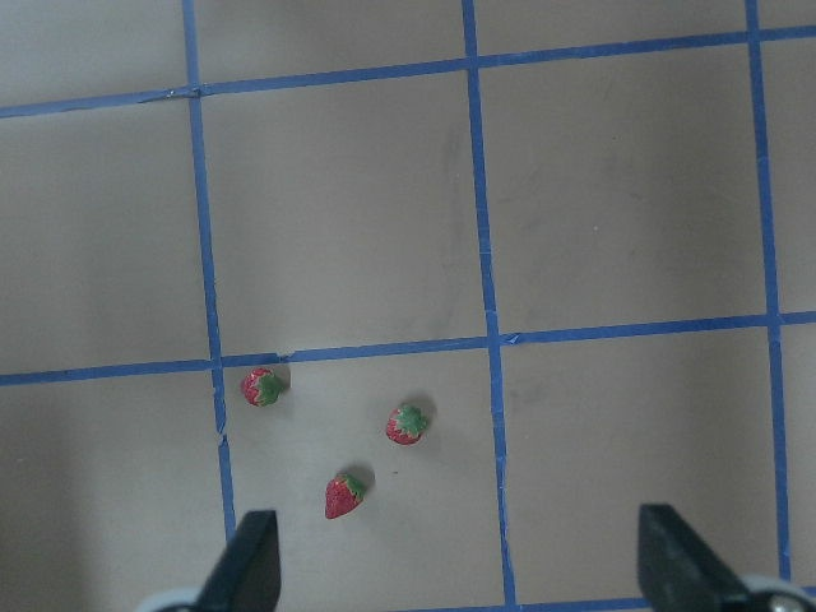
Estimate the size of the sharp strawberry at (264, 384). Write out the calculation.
True span ≈ 3.0 cm
Opposite edges: (248, 401), (274, 375)
Span in pixels = sqrt((274 - 248)^2 + (401 - 375)^2) = 37 px
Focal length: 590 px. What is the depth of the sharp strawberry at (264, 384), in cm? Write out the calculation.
Distance from the camera = focal length * true span / span in pixels = 590 * 3.0 / 37 = 47.8 cm
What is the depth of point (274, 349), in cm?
52.1
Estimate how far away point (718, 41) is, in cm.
49.5
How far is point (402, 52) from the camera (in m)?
0.506
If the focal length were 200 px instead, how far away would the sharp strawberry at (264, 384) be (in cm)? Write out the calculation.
Distance from the camera = focal length * true span / span in pixels = 200 * 3.0 / 37 = 16.2 cm
